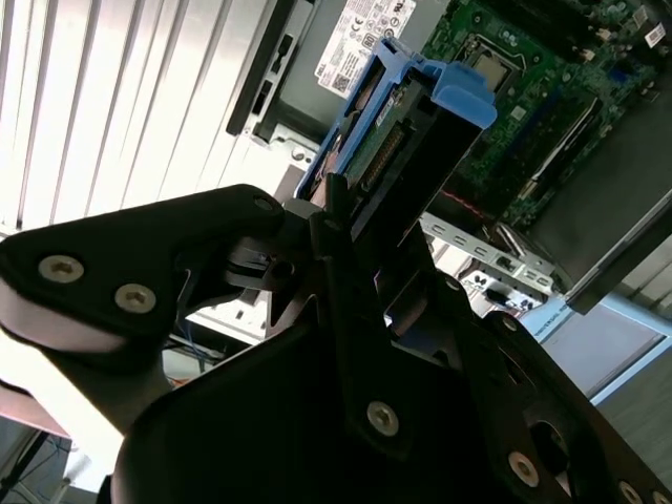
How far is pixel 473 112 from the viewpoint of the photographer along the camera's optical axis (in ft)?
0.38

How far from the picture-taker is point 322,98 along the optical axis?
12.20 inches

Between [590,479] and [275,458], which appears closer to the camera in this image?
[275,458]

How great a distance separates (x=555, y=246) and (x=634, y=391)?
188.7 centimetres

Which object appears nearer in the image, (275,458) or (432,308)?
(275,458)

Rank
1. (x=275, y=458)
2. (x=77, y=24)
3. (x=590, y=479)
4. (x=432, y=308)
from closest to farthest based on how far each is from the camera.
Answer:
(x=275, y=458) < (x=590, y=479) < (x=432, y=308) < (x=77, y=24)

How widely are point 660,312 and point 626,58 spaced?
379 mm

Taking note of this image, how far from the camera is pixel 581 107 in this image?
383mm

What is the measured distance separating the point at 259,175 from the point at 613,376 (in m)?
0.59

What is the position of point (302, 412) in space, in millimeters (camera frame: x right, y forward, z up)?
(-5, 70, -27)

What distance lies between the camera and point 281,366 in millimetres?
76

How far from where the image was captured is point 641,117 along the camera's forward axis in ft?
1.38

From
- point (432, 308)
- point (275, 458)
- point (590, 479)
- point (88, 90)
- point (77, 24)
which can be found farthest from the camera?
point (88, 90)

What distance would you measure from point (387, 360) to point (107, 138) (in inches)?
20.45

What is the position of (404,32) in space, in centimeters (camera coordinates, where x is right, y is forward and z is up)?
(4.8, 28.6, 15.1)

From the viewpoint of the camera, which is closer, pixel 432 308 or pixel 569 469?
pixel 569 469

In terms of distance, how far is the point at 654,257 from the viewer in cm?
54.9

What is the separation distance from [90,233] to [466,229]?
32.1cm

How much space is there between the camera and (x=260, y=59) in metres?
0.29

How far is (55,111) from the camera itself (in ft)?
1.56

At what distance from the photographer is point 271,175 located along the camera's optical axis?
50.8cm

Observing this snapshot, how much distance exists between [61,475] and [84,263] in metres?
2.57

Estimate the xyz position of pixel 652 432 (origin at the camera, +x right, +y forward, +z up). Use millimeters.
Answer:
(1527, 1979, -878)
